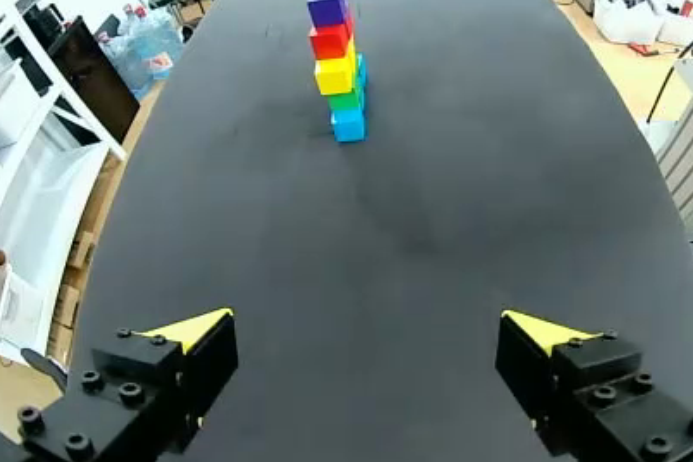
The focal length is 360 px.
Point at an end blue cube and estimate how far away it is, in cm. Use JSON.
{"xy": [350, 124], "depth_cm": 38.0}
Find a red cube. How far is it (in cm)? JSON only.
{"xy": [326, 38], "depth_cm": 32.6}
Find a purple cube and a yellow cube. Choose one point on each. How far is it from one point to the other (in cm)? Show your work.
Purple cube: at (326, 4), depth ~ 31.0 cm
Yellow cube: at (335, 73), depth ~ 34.0 cm
Difference across the image ~ 6.2 cm
Depth difference = 34.0 - 31.0 = 3.0 cm
Straight-line distance = sqrt(difference across the image**2 + depth difference**2) = sqrt(6.2**2 + 3.0**2) = 6.9 cm
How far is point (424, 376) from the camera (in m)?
0.25
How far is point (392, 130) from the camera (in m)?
0.40
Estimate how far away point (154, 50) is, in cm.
185.4
